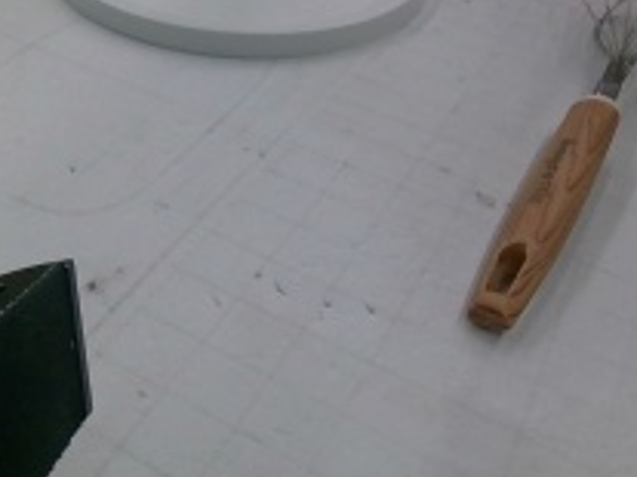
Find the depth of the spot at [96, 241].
Its depth is about 230 mm.

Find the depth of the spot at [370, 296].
Its depth is about 224 mm.

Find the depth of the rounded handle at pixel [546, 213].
Its depth is about 231 mm.

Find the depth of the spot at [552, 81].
Its depth is about 328 mm.

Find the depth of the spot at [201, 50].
Its depth is about 314 mm.

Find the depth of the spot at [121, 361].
Its depth is about 199 mm.

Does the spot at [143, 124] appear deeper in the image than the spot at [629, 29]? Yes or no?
No.

